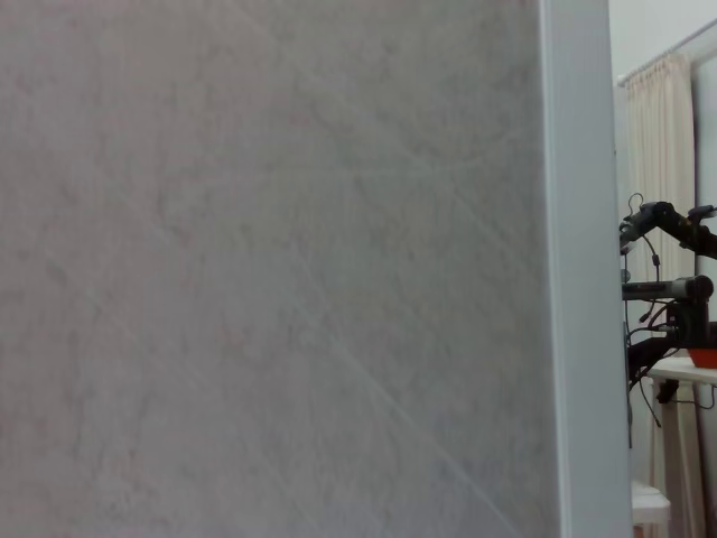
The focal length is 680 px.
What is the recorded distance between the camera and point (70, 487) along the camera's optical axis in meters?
0.500

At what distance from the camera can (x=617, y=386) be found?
0.551 metres

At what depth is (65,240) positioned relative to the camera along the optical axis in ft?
1.665

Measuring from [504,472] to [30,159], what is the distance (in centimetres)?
43.5

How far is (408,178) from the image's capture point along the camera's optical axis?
0.543 meters

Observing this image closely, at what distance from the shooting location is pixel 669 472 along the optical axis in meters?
2.208

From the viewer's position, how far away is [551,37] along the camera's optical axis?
1.850 ft

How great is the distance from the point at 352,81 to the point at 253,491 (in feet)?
1.076

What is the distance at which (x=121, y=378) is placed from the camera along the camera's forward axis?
1.665ft

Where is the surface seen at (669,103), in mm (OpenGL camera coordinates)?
(1060, 584, -2396)

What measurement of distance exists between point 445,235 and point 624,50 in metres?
2.619

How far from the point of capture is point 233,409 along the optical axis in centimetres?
51.6

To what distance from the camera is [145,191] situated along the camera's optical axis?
51.7 centimetres

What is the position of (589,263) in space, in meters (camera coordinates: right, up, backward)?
(0.182, 0.005, -0.554)

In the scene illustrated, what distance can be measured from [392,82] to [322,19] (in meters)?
0.074

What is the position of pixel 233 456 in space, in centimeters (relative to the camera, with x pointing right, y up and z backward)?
(-10.0, -14.1, -51.5)

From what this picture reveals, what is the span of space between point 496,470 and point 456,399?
65 mm

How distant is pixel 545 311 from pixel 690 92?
87.83 inches
